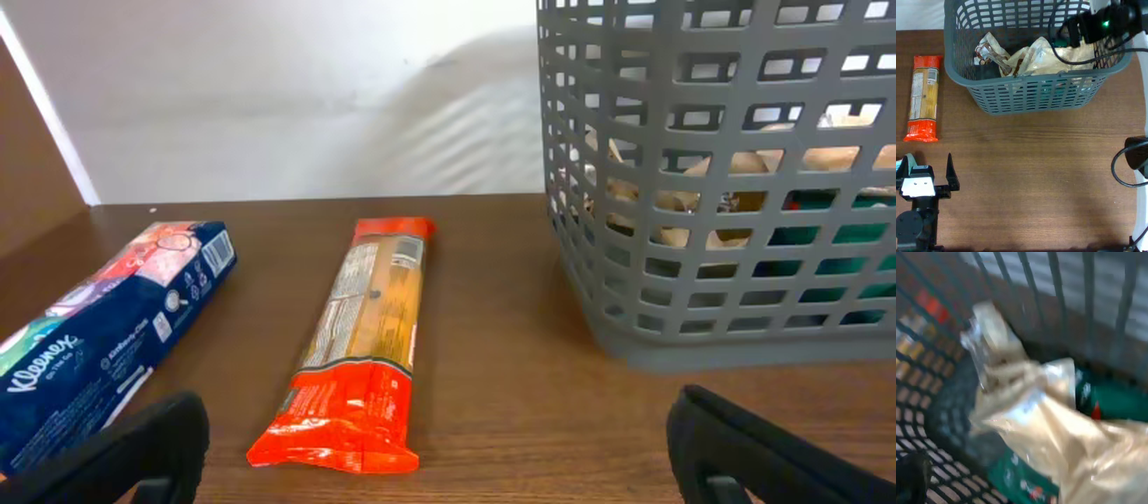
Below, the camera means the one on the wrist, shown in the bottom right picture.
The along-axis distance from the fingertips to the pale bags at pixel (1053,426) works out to 126 millimeters.
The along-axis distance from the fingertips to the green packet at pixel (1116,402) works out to 170 millimeters.
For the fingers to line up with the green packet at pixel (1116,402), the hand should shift 88 millimeters right.
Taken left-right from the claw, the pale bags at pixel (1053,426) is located 9 millimeters right.
